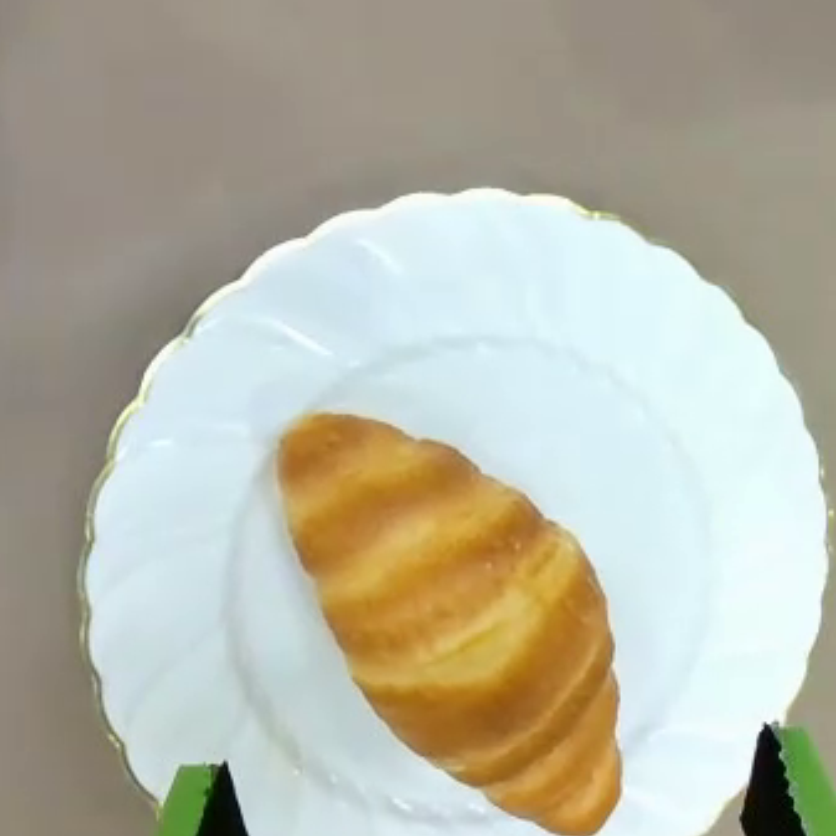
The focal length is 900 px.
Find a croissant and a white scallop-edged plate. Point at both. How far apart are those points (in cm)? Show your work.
Croissant: at (462, 606), depth: about 21.8 cm
White scallop-edged plate: at (502, 326), depth: about 23.9 cm
Gap in the image plane: about 7.5 cm
Depth gap = 23.9 - 21.8 = 2.1 cm
Total distance = sqrt(gap in the image plane^2 + depth gap^2) = sqrt(7.5^2 + 2.1^2) = 7.8 cm
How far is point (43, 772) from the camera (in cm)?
24.8
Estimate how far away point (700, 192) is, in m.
0.255
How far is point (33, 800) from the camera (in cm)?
24.9
